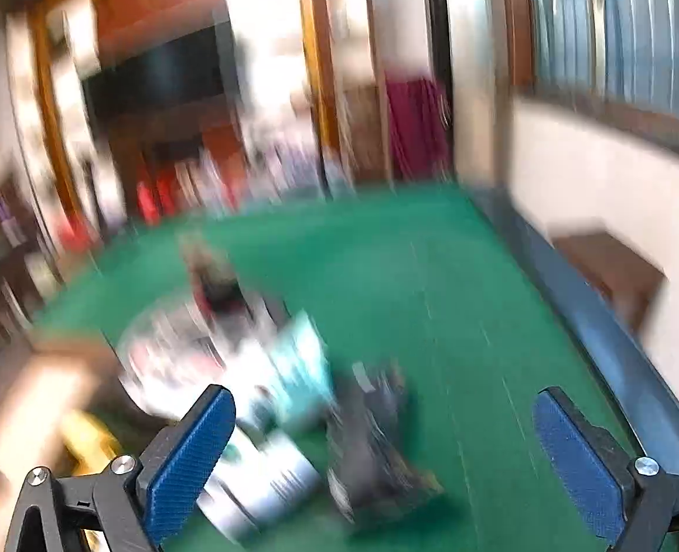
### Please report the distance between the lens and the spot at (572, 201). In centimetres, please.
130.8

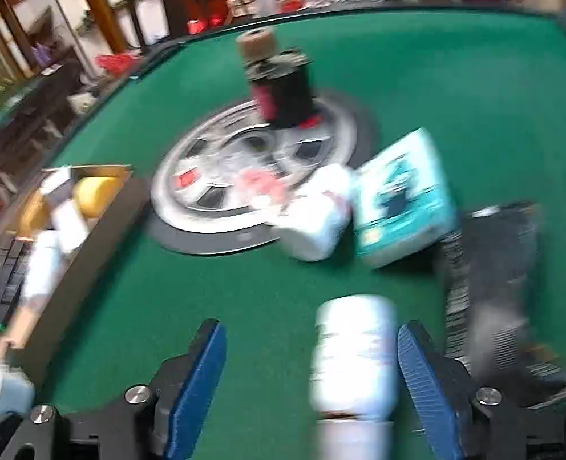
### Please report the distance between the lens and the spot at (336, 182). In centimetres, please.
21.1

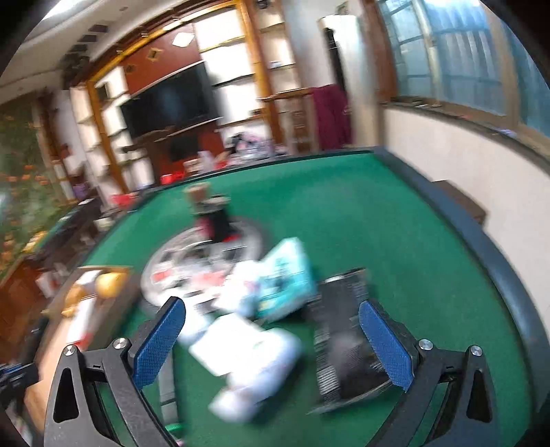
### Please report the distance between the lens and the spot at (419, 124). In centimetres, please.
105.8

